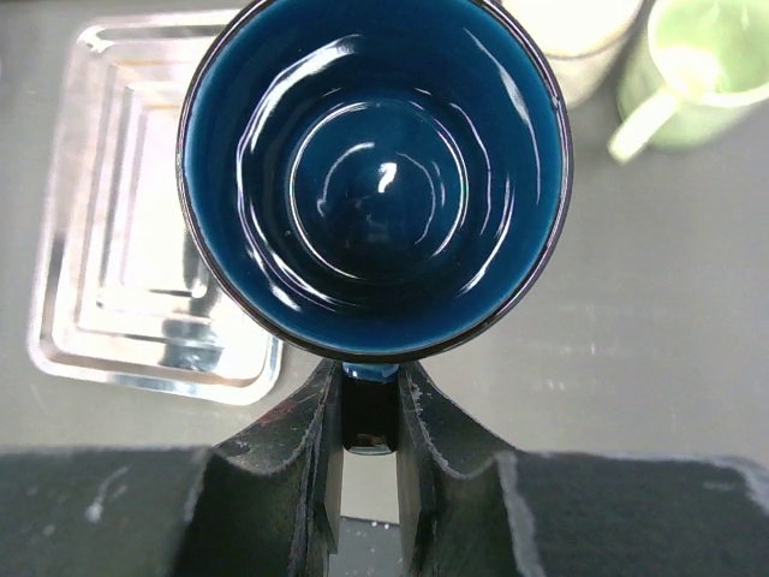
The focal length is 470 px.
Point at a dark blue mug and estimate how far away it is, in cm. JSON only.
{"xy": [375, 155], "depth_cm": 14.3}
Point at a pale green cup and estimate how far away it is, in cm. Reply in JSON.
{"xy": [671, 83], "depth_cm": 27.6}
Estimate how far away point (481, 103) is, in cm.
12.6
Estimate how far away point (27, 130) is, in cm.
47.4
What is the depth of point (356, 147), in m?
0.142
